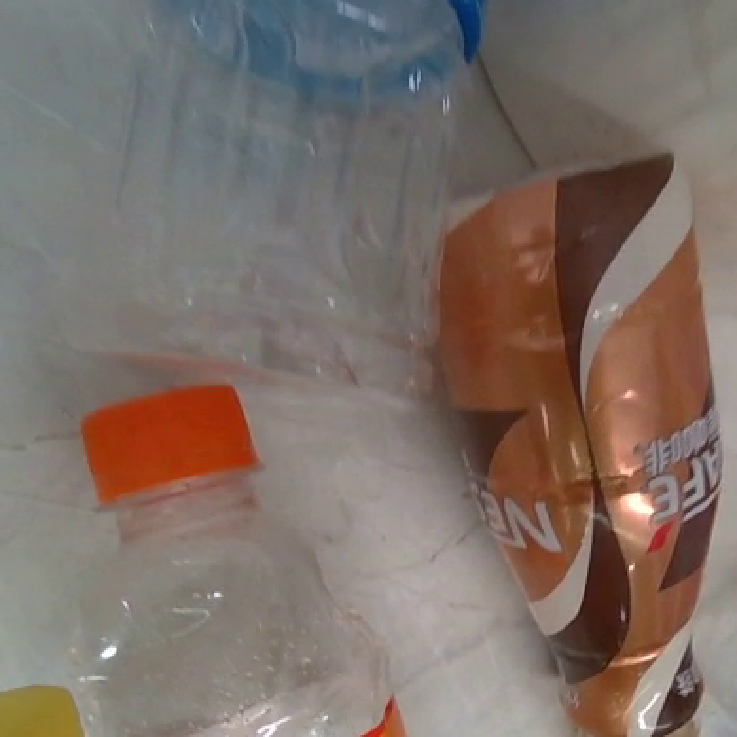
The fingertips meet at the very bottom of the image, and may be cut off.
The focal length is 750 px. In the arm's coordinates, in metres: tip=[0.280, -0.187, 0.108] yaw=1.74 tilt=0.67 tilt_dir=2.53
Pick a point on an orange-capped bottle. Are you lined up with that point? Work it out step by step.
Orange-capped bottle: pixel (222, 631)
Going straight down, the gripper lands at: (318, 635)
Gap right in the picture: about -0.017 m
Gap up in the picture: about 0.002 m
Picture right, in the arm's axes = (cos(yaw), sin(yaw)) = (cos(1.74), sin(1.74)) = (-0.168, 0.986)
Picture up, in the arm's axes = (-sin(yaw), cos(yaw)) = (-0.986, -0.168)
Move = gap right * picture right + gap up * picture up = -0.017 * (-0.168, 0.986) + 0.002 * (-0.986, -0.168) = (0.001, -0.017) m
Target = tip + move = (0.280, -0.187) + (0.001, -0.017) = (0.281, -0.204) m
Distance to move = sqrt(0.001^2 + (-0.017)^2) = 0.017 m
Lined up (within 0.02 m)? 0.017 < 0.02, so yes
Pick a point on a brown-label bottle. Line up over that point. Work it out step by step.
Brown-label bottle: pixel (582, 497)
Going straight down, the gripper lands at: (318, 635)
Gap right in the picture: about 0.053 m
Gap up in the picture: about 0.024 m
Picture right, in the arm's axes = (cos(yaw), sin(yaw)) = (cos(1.74), sin(1.74)) = (-0.168, 0.986)
Picture up, in the arm's axes = (-sin(yaw), cos(yaw)) = (-0.986, -0.168)
Move = gap right * picture right + gap up * picture up = 0.053 * (-0.168, 0.986) + 0.024 * (-0.986, -0.168) = (-0.033, 0.048) m
Target = tip + move = (0.280, -0.187) + (-0.033, 0.048) = (0.247, -0.139) m
Distance to move = sqrt((-0.033)^2 + 0.048^2) = 0.058 m
Lined up to begin with (within 0.02 m)? 0.058 >= 0.02, so no
